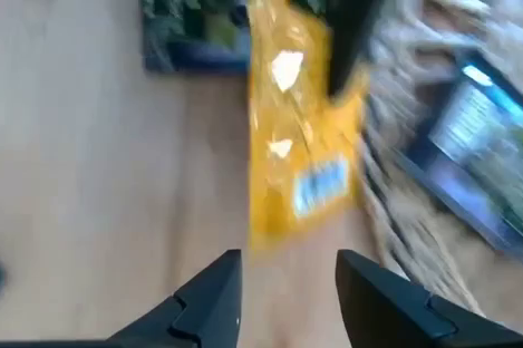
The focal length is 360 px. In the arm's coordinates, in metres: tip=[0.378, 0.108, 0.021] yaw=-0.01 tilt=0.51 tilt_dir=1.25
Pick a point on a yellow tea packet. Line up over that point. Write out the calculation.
Yellow tea packet: pixel (304, 126)
Where the gripper would land: (276, 259)
Gap right in the image ≈ 0.002 m
Gap up in the image ≈ 0.040 m
Image right, in the arm's axes = (cos(yaw), sin(yaw)) = (cos(-0.01), sin(-0.01)) = (1.000, -0.010)
Image up, in the arm's axes = (-sin(yaw), cos(yaw)) = (0.010, 1.000)
Move = gap right * image right + gap up * image up = 0.002 * (1.000, -0.010) + 0.040 * (0.010, 1.000) = (0.002, 0.040) m
New position = tip + move = (0.378, 0.108) + (0.002, 0.040) = (0.380, 0.148) m
Distance to move = sqrt(0.002^2 + 0.040^2) = 0.040 m
Lined up to begin with (within 0.02 m)? 0.040 >= 0.02, so no
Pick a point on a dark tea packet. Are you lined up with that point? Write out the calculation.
Dark tea packet: pixel (491, 156)
Where the gripper would land: (276, 259)
Gap right in the image ≈ 0.092 m
Gap up in the image ≈ 0.043 m
Image right, in the arm's axes = (cos(yaw), sin(yaw)) = (cos(-0.01), sin(-0.01)) = (1.000, -0.010)
Image up, in the arm's axes = (-sin(yaw), cos(yaw)) = (0.010, 1.000)
Move = gap right * image right + gap up * image up = 0.092 * (1.000, -0.010) + 0.043 * (0.010, 1.000) = (0.092, 0.042) m
New position = tip + move = (0.378, 0.108) + (0.092, 0.042) = (0.470, 0.150) m
Distance to move = sqrt(0.092^2 + 0.042^2) = 0.101 m
Lined up (within 0.02 m)? 0.101 >= 0.02, so no
